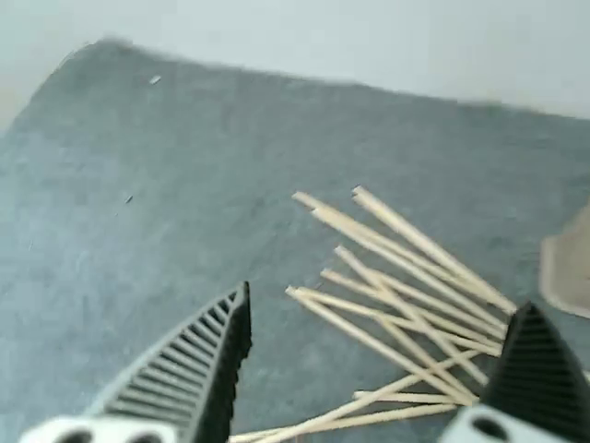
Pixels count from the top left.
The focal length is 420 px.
Please tell me whether the spot at pixel (467, 345) or the spot at pixel (411, 219) is farther from the camera. Answer: The spot at pixel (411, 219) is deeper.
quick check: the spot at pixel (340, 308) or the spot at pixel (178, 94) closer to cam? Answer: The spot at pixel (340, 308), it seems.
Which of the spot at pixel (270, 421) and the spot at pixel (149, 53) is at the greater distance from the camera? Answer: The spot at pixel (149, 53) is the farther one.
camera to the spot at pixel (262, 284) distance pls Answer: The camera is 356 mm from the spot at pixel (262, 284).
